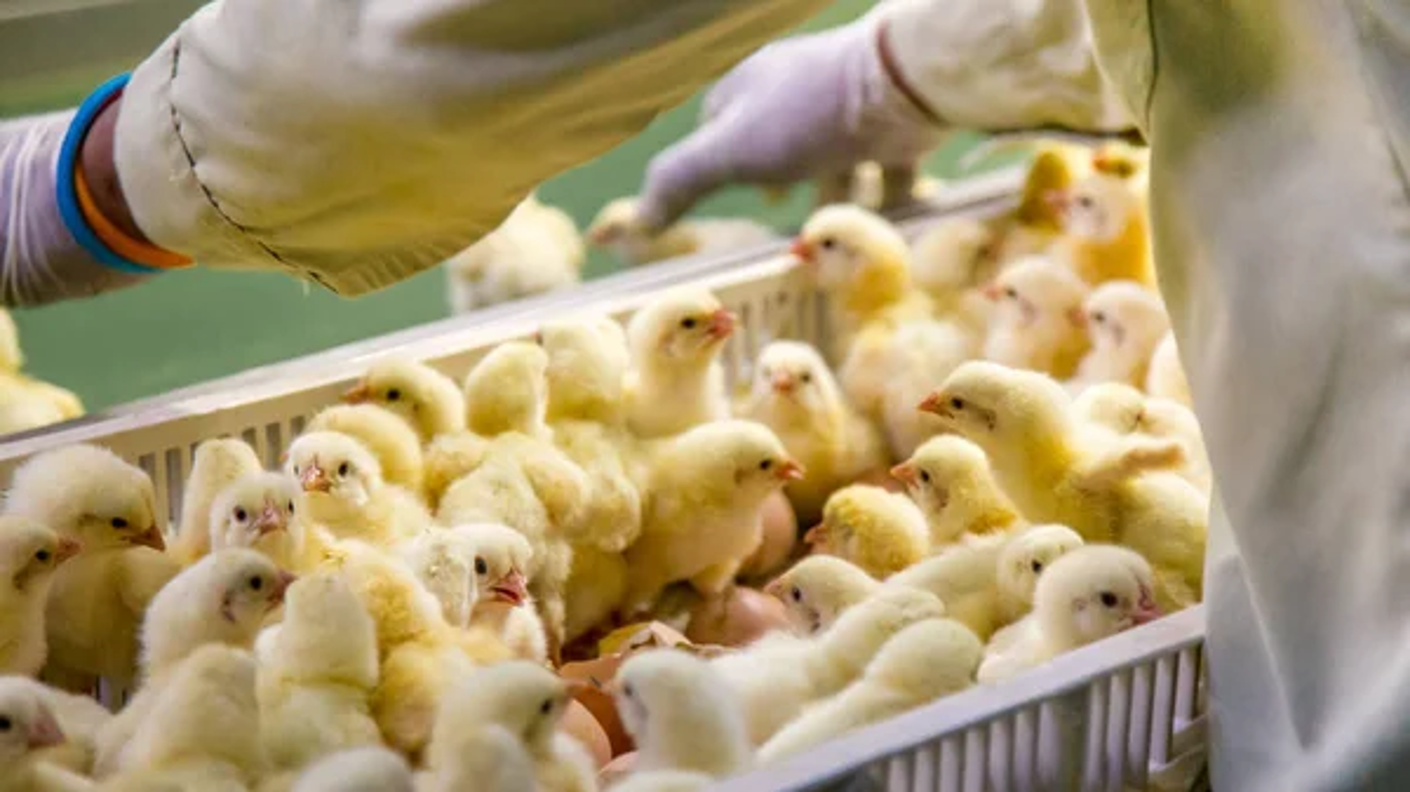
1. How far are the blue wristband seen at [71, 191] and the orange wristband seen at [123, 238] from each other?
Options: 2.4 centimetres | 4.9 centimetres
2.4 centimetres
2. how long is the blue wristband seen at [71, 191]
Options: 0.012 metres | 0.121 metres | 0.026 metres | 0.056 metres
0.056 metres
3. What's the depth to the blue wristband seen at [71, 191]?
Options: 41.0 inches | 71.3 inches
41.0 inches
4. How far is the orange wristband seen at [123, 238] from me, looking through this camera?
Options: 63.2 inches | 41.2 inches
41.2 inches
